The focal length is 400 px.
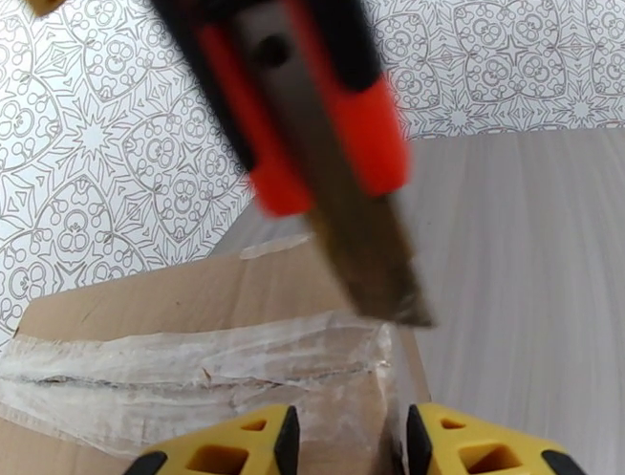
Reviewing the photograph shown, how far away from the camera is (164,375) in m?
0.135

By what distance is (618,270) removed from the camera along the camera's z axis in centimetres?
27.3

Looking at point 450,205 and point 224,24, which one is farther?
point 450,205

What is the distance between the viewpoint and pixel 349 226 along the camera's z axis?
0.075m

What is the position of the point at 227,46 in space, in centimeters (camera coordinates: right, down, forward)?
(-1.3, -2.8, 5.4)

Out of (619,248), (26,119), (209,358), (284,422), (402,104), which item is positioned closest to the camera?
(284,422)

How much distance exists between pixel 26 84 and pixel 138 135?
17.3 centimetres

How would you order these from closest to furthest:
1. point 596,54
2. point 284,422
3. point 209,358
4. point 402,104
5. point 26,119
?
point 284,422 → point 209,358 → point 26,119 → point 596,54 → point 402,104

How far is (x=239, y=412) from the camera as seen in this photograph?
0.115m

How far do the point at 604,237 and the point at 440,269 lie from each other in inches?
6.66

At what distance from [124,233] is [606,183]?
22.15 inches

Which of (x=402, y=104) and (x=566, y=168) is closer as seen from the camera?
(x=566, y=168)

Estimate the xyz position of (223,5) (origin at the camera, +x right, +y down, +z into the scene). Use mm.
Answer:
(-13, -32, 48)

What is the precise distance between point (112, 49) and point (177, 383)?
0.443 m

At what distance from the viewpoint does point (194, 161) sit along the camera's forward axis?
0.543 metres

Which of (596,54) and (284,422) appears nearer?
(284,422)

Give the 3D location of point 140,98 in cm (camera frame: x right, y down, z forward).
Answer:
(-22.3, -17.3, 45.6)

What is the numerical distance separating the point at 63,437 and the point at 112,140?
14.91 inches

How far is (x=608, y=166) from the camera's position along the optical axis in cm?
38.2

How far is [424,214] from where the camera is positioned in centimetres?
43.5

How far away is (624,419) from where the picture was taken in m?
0.180

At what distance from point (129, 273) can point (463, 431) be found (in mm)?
447

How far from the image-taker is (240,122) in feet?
0.204
